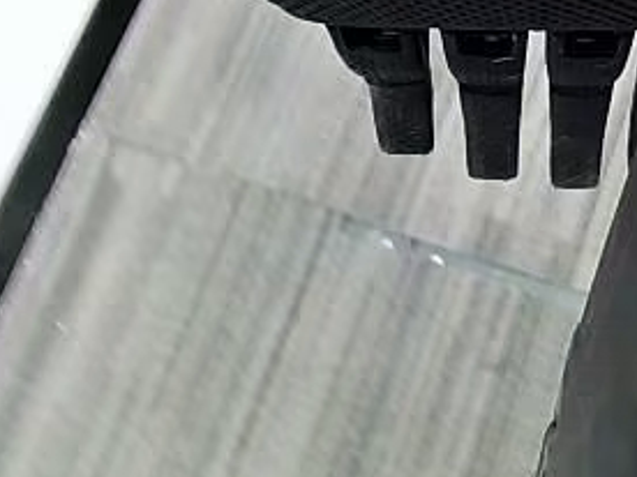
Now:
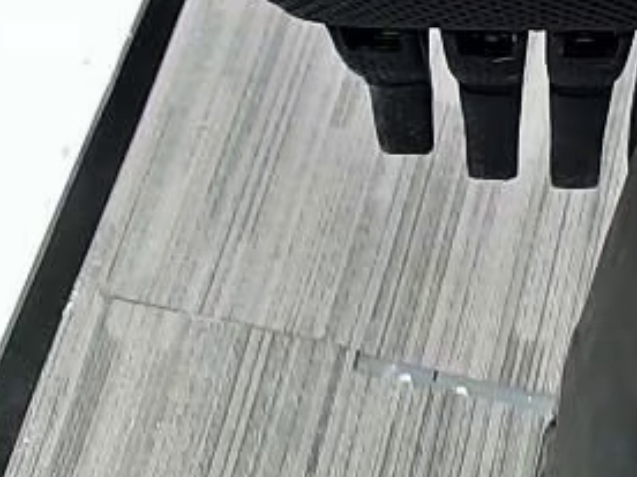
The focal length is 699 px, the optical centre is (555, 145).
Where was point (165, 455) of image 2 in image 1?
[158, 289]
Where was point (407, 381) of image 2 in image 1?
[388, 245]
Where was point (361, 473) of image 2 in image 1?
[338, 321]
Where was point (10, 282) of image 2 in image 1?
[22, 116]
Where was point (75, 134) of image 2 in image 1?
out of view
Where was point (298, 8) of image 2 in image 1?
on the gripper
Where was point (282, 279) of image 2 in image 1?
[280, 143]
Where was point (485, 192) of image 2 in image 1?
hidden
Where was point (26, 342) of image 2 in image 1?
[33, 174]
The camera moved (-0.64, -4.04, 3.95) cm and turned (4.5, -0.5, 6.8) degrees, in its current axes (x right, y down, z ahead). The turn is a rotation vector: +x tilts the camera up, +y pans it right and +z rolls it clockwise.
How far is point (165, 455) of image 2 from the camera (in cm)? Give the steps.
Same point in image 1: (158, 289)
Lens distortion: small
Corrected for the turn = (158, 289) rotated by (-4.5, 0.5, -6.8) degrees = (181, 393)
Shift in y = 393 − 455 = -62 px
Pixels from centre = 393 − 145 = 248 px
Depth = (focal length × move down − pixels from centre × move ahead) / shift = (699 × (-4.04) − 248 × 3.95) / (-62) = (-2823.96 − 979.6) / (-62) = -3803.56 / (-62) = 61.3 cm
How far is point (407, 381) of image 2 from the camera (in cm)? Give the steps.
Same point in image 1: (388, 245)
Lens distortion: small
Corrected for the turn = (388, 245) rotated by (-4.5, 0.5, -6.8) degrees = (408, 321)
Shift in y = 321 − 381 = -60 px
Pixels from centre = 321 − 145 = 176 px
Depth = (focal length × move down − pixels from centre × move ahead) / shift = (699 × (-4.04) − 176 × 3.95) / (-60) = (-2823.96 − 695.2) / (-60) = -3519.16 / (-60) = 58.7 cm
